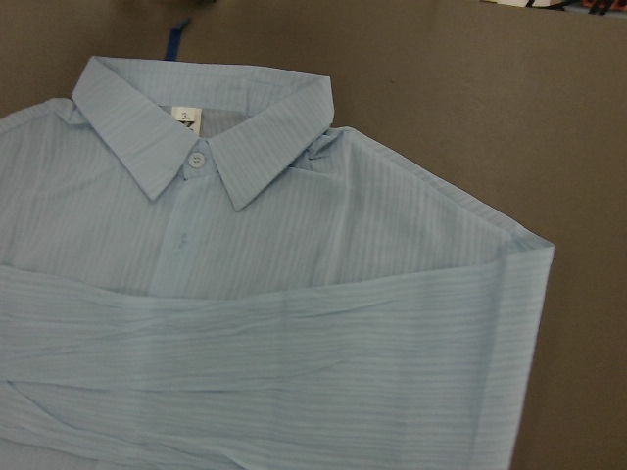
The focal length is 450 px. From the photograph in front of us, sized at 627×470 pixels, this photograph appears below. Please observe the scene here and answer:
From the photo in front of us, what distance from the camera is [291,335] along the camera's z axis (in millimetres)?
324

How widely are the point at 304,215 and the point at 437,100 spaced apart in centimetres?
13.9

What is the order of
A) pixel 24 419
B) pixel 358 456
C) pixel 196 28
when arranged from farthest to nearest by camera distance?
pixel 196 28 > pixel 24 419 > pixel 358 456

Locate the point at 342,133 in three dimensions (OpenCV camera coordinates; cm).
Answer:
(2.1, -7.7, 34.9)

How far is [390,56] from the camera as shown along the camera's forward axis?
36.5 cm

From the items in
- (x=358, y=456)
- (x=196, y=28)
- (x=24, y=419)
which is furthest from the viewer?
(x=196, y=28)

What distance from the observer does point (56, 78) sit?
383 millimetres

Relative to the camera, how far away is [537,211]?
33.1 cm

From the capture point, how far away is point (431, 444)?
299mm

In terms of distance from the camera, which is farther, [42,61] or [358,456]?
[42,61]

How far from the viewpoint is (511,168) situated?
33.8 centimetres

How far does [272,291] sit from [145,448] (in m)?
0.14

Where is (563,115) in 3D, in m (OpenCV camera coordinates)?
(0.189, -0.090, 0.344)

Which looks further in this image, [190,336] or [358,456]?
[190,336]

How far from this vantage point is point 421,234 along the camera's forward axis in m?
0.33

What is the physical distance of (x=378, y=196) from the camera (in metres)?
0.34

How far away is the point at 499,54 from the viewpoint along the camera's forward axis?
358 mm

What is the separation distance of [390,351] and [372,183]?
123mm

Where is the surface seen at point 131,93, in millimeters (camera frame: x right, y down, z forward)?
(-150, -115, 370)

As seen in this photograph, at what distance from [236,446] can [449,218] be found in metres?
0.22

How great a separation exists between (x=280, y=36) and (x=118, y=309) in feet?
0.83
